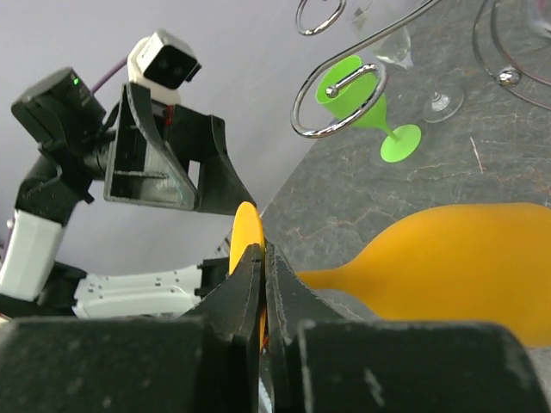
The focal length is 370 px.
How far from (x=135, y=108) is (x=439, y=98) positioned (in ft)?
1.635

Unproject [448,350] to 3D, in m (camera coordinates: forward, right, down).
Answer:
(0.032, 0.015, 0.013)

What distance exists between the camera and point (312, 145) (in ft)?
2.719

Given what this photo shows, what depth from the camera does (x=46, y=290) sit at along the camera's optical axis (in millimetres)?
531

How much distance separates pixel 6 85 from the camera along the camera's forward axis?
25.11 inches

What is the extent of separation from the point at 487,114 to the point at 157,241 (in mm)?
689

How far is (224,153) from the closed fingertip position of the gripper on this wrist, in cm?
24.1

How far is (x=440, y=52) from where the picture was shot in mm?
665

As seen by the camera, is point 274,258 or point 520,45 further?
point 520,45

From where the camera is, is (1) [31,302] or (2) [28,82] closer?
(1) [31,302]

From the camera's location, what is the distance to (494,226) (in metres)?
0.182

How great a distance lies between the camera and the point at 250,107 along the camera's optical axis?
2.690ft

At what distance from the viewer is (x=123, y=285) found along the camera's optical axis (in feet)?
1.826

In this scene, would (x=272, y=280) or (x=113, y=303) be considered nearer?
(x=272, y=280)

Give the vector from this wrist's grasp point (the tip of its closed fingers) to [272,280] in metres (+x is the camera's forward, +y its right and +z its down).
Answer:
(-0.048, 0.003, 0.003)

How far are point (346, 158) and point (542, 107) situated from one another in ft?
1.055

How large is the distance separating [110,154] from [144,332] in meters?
0.302

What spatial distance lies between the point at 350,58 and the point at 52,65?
522 mm

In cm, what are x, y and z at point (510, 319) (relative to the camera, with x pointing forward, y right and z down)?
(16.8, 10.6, 5.1)

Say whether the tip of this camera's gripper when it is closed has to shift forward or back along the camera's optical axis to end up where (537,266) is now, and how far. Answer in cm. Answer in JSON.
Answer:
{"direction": "forward", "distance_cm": 2.2}

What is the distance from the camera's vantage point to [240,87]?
31.29 inches

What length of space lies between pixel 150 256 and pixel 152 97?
584 millimetres

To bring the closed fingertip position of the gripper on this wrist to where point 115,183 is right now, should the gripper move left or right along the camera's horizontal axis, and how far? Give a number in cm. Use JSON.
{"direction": "left", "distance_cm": 12.5}

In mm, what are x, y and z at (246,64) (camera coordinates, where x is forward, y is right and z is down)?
(781, -61, -300)

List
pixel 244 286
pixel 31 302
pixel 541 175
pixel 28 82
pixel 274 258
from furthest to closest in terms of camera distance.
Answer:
pixel 28 82
pixel 31 302
pixel 541 175
pixel 274 258
pixel 244 286

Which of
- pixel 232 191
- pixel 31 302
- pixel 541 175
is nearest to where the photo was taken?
pixel 232 191

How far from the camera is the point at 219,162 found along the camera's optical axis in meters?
0.361
